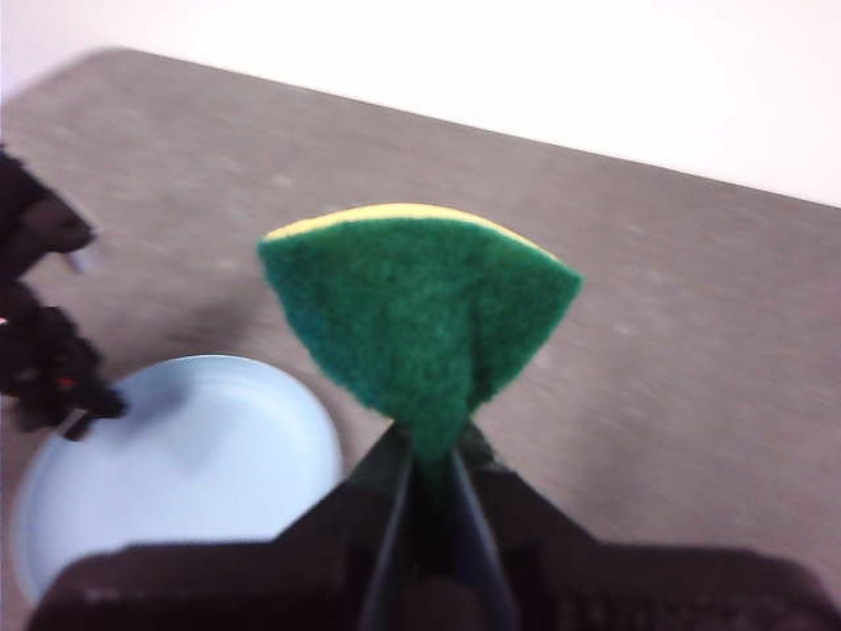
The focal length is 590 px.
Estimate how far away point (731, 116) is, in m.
0.654
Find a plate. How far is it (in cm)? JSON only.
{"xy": [224, 450], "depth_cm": 44.6}
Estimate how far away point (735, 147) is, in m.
0.677
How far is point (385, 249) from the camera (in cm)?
11.2
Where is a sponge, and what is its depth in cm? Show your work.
Pixel: (418, 303)
Opposite edges: (330, 376), (468, 214)
Span in the image = √((468 − 330)² + (376 − 214)²) = 213 px
Physical span ≈ 4.2 cm
Distance from the camera = focal length × physical span / span in the image = 590 × 4.2 / 213 = 11.6 cm
